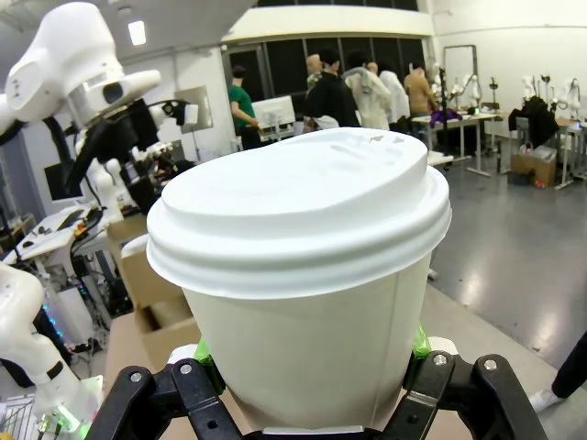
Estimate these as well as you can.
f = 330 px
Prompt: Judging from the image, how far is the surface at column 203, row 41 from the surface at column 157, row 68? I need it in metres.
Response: 0.98 m

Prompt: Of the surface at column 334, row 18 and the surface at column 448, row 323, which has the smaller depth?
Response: the surface at column 448, row 323

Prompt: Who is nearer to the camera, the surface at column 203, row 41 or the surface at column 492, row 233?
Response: the surface at column 492, row 233

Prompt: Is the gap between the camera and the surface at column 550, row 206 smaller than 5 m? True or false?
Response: true

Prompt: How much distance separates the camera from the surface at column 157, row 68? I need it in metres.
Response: 5.33 m

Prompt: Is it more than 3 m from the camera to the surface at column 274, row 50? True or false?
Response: true

